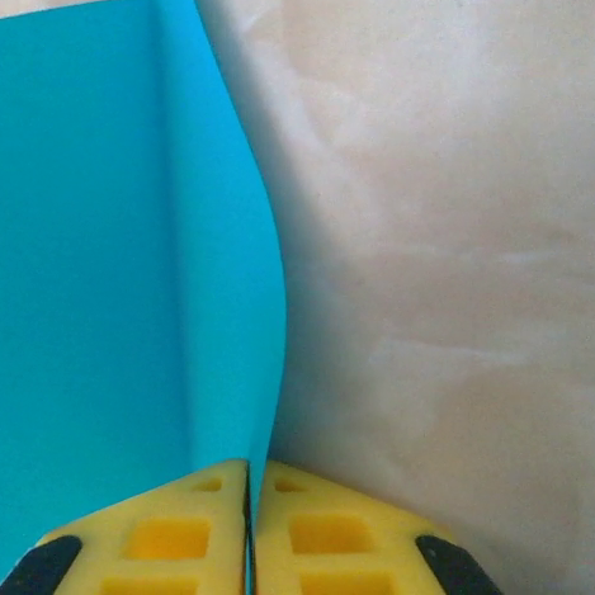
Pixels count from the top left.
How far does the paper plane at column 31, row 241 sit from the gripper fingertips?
7cm
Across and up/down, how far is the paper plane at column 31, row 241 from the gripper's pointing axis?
left: 5cm; up: 4cm
